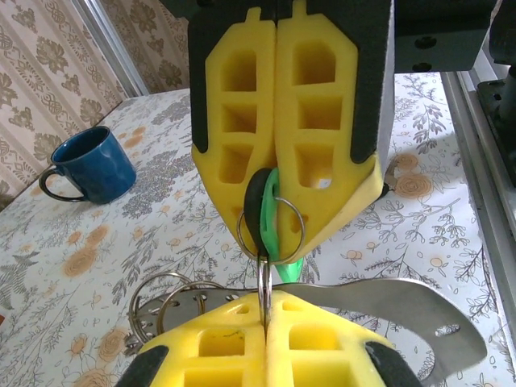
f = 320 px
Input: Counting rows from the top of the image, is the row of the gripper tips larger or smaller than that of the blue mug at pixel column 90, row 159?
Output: Larger.
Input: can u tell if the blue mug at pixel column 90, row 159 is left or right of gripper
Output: Left.
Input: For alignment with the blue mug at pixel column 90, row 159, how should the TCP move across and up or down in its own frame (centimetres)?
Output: 22.9 centimetres to the left, 6.8 centimetres down.
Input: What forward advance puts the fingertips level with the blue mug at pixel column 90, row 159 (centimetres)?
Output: 32.4 centimetres.
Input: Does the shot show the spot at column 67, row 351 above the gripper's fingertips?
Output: No.
